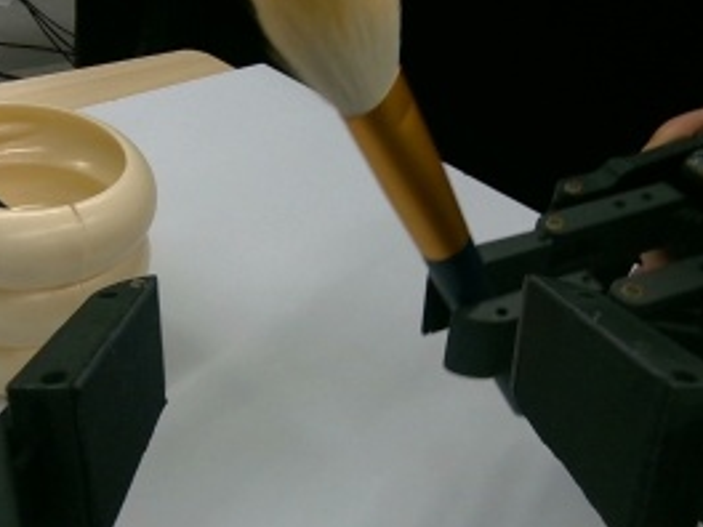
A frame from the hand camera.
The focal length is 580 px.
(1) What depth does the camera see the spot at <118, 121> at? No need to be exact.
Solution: 0.44 metres
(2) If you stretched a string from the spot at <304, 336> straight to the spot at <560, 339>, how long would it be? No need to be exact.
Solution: 0.24 metres
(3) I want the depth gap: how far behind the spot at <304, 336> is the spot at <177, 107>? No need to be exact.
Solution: 0.16 metres
